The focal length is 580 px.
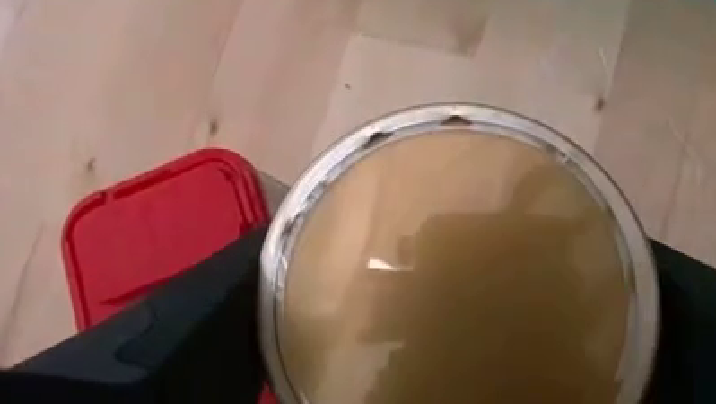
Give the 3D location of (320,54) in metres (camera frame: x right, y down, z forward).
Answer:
(-0.014, -0.055, 0.213)

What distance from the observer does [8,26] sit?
242 millimetres

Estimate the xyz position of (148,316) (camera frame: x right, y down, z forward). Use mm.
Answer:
(-26, 14, 74)

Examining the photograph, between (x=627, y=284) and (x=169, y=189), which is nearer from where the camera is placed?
(x=627, y=284)

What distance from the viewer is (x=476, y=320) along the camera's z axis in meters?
0.083

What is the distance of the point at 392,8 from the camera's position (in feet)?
0.691

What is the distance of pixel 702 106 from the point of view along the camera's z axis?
0.184 metres

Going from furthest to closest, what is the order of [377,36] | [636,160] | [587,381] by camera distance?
[377,36] > [636,160] > [587,381]

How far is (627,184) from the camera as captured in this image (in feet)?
0.608

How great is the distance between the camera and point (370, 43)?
210 millimetres

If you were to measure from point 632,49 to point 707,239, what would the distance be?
0.068 meters

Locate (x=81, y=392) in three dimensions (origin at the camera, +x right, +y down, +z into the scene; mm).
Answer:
(-24, 16, 53)

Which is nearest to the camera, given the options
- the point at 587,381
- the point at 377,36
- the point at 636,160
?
the point at 587,381

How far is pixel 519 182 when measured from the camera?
8.5cm

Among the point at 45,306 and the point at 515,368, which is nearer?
the point at 515,368

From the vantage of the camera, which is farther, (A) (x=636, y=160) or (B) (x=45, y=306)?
(B) (x=45, y=306)

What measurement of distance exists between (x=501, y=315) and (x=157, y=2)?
20.2 cm

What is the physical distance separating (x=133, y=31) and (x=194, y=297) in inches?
7.23

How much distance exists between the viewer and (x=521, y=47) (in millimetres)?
199

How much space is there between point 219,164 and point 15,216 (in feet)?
0.468

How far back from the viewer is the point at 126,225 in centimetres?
12.7

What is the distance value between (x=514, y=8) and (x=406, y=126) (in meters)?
0.137
